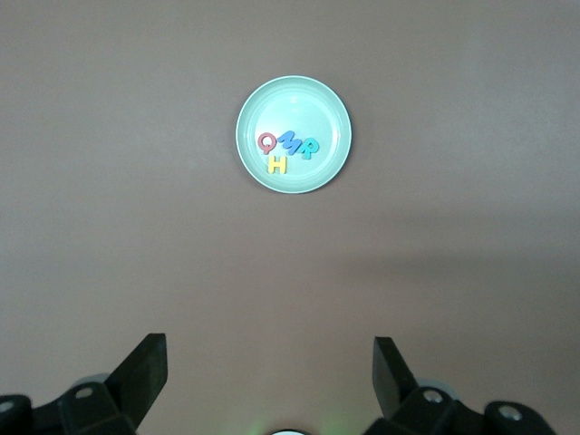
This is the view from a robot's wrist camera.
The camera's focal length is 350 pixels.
The real-world width of the mint plate is close to 0.201 metres.
The mint plate lies at roughly 0.614 metres from the camera.
